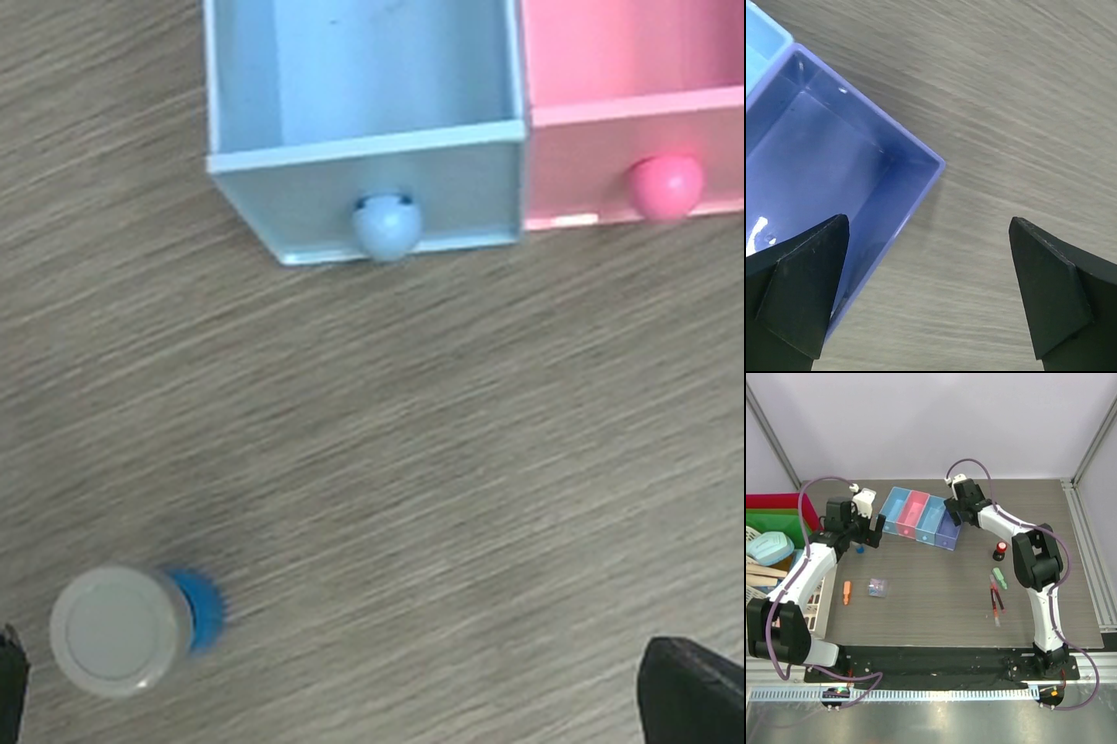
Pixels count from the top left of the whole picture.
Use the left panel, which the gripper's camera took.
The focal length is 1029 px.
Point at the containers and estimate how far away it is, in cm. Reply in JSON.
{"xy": [369, 152], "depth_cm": 23.1}
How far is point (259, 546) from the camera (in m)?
0.309
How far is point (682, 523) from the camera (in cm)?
29.7
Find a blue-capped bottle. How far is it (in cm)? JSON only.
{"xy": [134, 628], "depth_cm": 24.5}
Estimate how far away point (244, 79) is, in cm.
26.6
